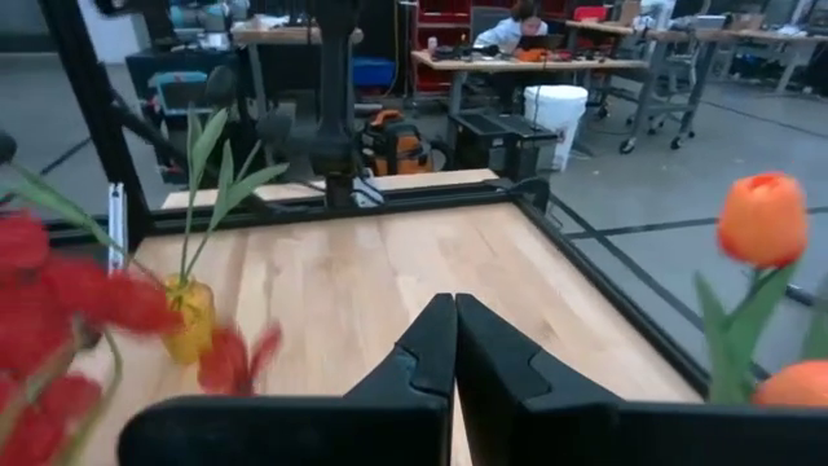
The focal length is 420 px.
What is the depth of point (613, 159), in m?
3.443
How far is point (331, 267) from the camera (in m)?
0.685
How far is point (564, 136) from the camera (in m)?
3.032
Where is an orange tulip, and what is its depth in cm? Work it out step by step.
Position in the image: (763, 218)
Edge pixels: (762, 175), (762, 267)
Apparent size = 267 - 175 = 92 px
Real size ≈ 4.5 cm
Depth = focal length · real size / apparent size = 420 · 4.5 / 92 = 20.5 cm
